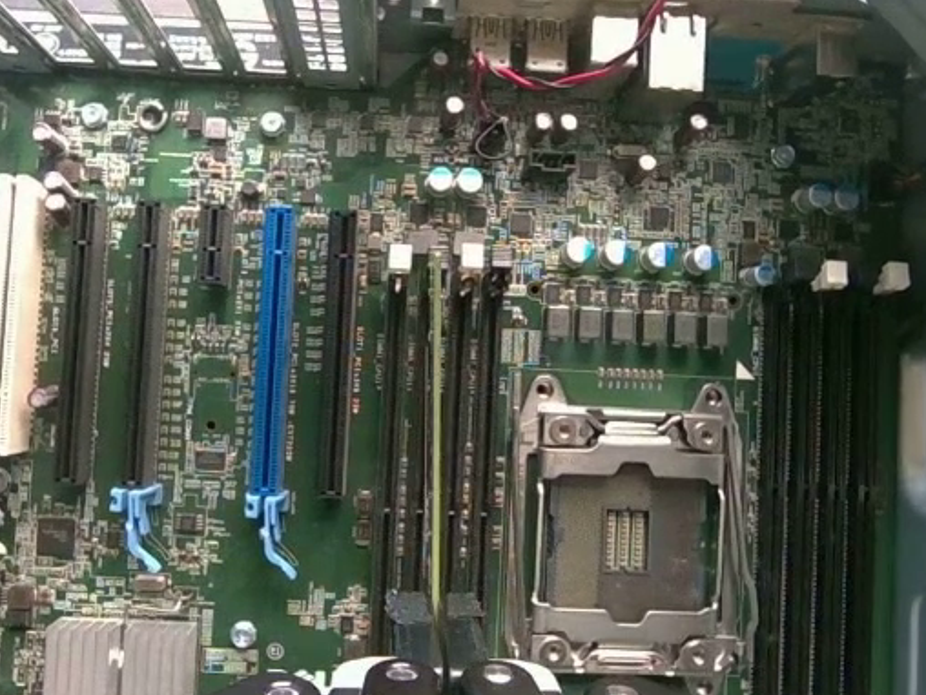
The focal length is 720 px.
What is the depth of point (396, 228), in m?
0.24
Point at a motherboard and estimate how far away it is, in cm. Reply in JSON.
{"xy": [203, 447], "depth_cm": 23.3}
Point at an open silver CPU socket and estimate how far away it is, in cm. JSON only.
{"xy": [629, 524], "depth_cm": 23.4}
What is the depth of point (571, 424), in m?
0.23
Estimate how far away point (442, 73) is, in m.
0.24
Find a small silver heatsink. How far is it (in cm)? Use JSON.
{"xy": [117, 677], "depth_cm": 22.1}
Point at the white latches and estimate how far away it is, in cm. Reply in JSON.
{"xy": [401, 258], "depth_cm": 21.7}
